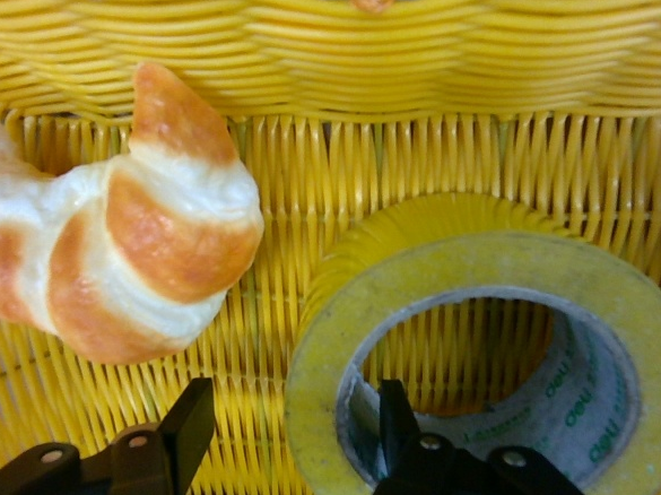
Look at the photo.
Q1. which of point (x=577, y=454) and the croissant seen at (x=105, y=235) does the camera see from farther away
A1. point (x=577, y=454)

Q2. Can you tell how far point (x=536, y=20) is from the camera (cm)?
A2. 9.9 centimeters

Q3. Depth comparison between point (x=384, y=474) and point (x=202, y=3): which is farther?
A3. point (x=384, y=474)

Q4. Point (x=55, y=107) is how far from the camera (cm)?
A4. 14.1 centimeters

